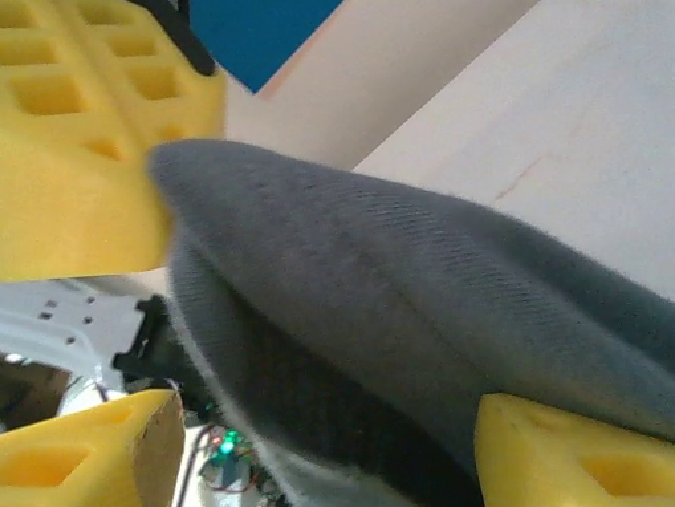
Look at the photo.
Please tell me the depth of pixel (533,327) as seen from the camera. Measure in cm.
That's 8 cm.
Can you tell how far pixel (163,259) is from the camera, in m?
I'd say 0.08 m.
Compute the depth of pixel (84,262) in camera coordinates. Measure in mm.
Depth: 84 mm.
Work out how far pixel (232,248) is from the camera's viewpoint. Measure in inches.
I'd say 3 in.
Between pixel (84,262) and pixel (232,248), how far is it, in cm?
approx 3 cm
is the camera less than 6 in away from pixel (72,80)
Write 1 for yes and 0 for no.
1
